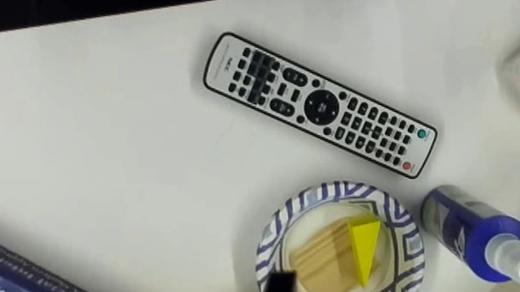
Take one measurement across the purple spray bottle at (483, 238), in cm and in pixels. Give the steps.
Actual size ≈ 4.9 cm
Endpoints: (468, 268), (497, 211)
Size in the image = √((497 − 468)² + (268 − 211)²) = 64 px
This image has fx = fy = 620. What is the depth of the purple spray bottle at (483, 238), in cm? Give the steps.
Distance from the camera = focal length × actual size / size in the image = 620 × 4.9 / 64 = 47.5 cm
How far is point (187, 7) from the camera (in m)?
0.521
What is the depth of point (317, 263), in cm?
57.4
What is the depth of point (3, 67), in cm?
50.4
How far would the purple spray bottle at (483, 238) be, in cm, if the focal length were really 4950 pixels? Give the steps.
Distance from the camera = focal length × actual size / size in the image = 4950 × 4.9 / 64 = 379.0 cm
